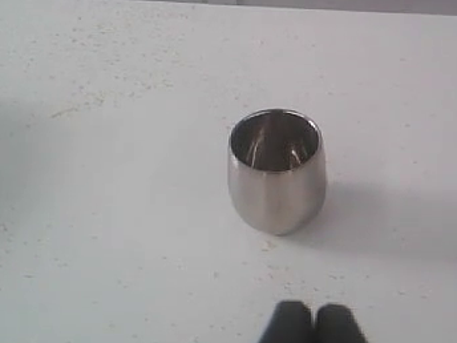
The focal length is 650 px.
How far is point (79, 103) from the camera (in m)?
0.620
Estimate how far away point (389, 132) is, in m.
0.583
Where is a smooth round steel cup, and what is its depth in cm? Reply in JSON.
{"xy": [283, 140], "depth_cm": 50.0}
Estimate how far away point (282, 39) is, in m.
0.686
